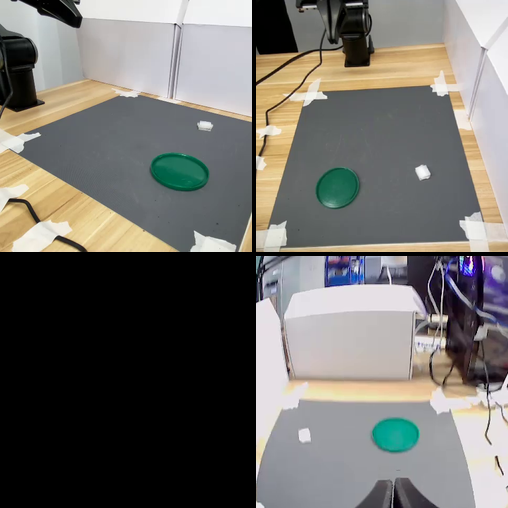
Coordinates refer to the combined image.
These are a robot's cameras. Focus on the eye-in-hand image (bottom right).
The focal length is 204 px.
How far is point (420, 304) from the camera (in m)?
0.468
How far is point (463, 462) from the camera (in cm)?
28.8
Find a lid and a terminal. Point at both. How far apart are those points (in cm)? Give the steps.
Lid: at (395, 435), depth ≈ 35.2 cm
Terminal: at (305, 435), depth ≈ 34.2 cm
Gap in the image plane ≈ 17.7 cm
Depth gap = 35.2 − 34.2 = 1.0 cm
Distance = √(gap in the image plane² + depth gap²) = √(17.7² + 1.0²) = 17.7 cm
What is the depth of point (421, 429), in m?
0.369
